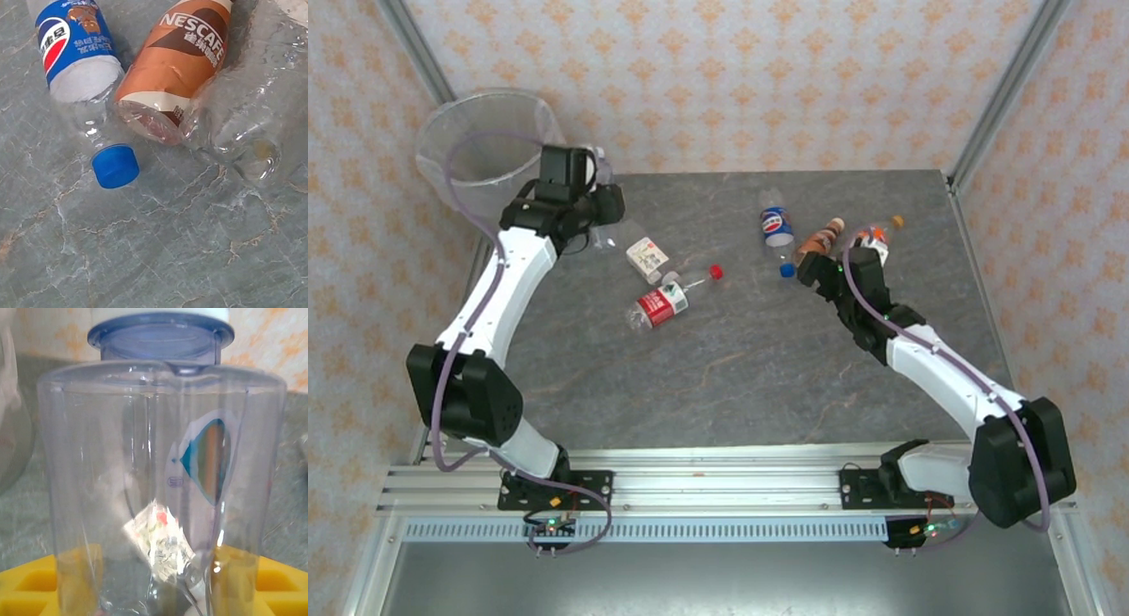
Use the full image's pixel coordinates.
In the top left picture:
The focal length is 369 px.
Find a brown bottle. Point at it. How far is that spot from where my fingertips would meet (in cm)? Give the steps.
Where the fingertips would meet: at (147, 250), depth ~ 9.3 cm
Brown bottle: at (184, 54), depth ~ 23.8 cm
Forward = object depth - fingertip depth = 23.8 - 9.3 = 14.5 cm
Right of the fingertips ~ 2.5 cm
Down from the fingertips ~ -7.2 cm
Total distance = sqrt(forward**2 + right**2 + down**2) = sqrt(14.5**2 + 2.5**2 + (-7.2)**2) = 16.4 cm
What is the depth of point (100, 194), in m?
0.288
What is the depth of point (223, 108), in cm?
19.7
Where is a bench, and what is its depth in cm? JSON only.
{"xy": [171, 256], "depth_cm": 24.5}
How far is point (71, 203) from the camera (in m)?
0.297
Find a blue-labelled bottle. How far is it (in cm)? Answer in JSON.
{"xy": [76, 49], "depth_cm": 28.8}
